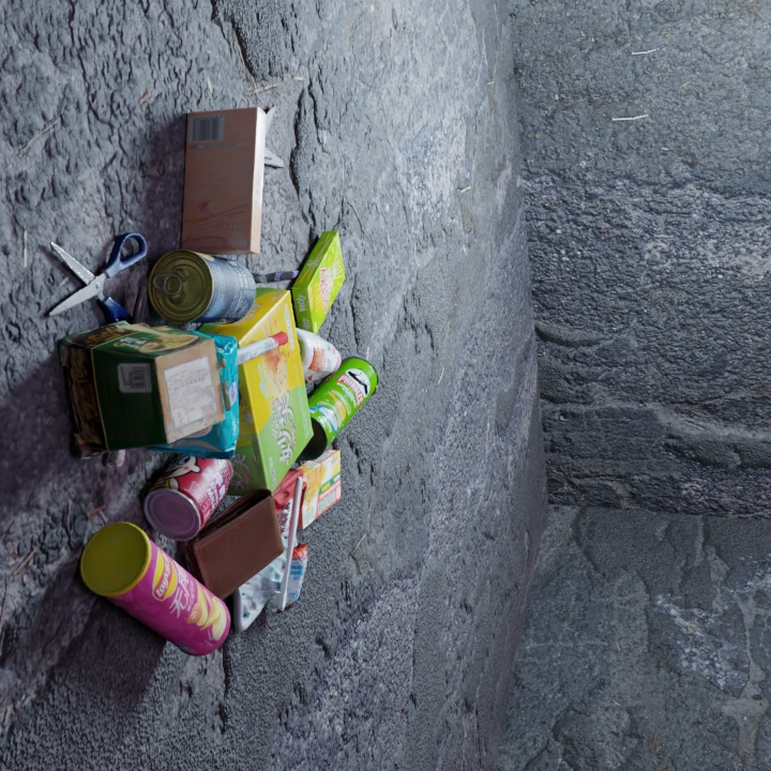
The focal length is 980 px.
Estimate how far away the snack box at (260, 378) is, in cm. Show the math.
Edges: (257, 289), (287, 472)
True size across the view ≈ 22.2 cm
Size in the image = √((287 − 257)² + (472 − 289)²) = 185 px
Depth = focal length × true size ÷ size in the image = 980 × 22.2 ÷ 185 = 117.6 cm
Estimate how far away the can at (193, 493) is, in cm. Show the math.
Edges: (226, 459), (165, 536)
True size across the view ≈ 10.4 cm
Size in the image = √((226 − 165)² + (536 − 459)²) = 98 px
Depth = focal length × true size ÷ size in the image = 980 × 10.4 ÷ 98 = 104.0 cm
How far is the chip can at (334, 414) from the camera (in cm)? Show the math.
Edges: (375, 368), (299, 459)
True size across the view ≈ 17.1 cm
Size in the image = √((375 − 299)² + (459 − 368)²) = 119 px
Depth = focal length × true size ÷ size in the image = 980 × 17.1 ÷ 119 = 140.8 cm
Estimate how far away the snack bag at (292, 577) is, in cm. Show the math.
Edges: (300, 543), (285, 610)
True size across the view ≈ 9.1 cm
Size in the image = √((300 − 285)² + (610 − 543)²) = 69 px
Depth = focal length × true size ÷ size in the image = 980 × 9.1 ÷ 69 = 129.2 cm
